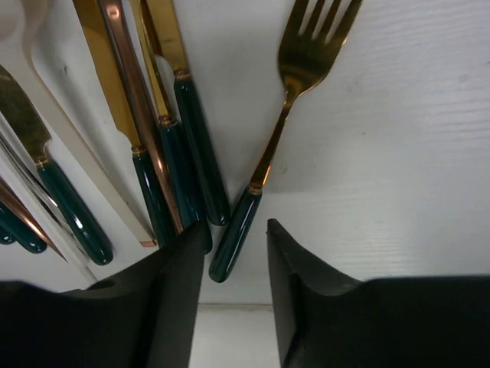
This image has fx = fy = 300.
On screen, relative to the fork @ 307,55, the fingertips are lower.
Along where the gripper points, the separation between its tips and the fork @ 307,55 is 4.1 centimeters.
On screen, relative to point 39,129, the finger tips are lower.
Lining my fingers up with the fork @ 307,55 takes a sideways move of 3.1 centimeters right.
